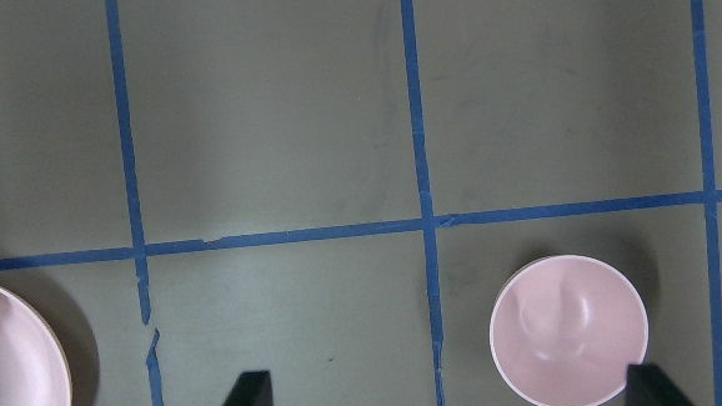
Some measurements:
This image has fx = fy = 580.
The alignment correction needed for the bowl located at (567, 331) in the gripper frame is 0.124 meters to the right and 0.109 meters down.
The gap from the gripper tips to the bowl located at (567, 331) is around 0.357 meters.
